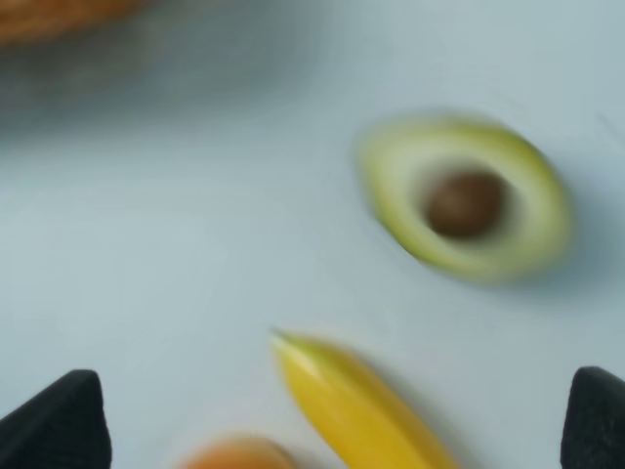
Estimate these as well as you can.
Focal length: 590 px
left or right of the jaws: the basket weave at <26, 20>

left

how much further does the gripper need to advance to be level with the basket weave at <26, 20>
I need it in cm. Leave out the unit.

18.1

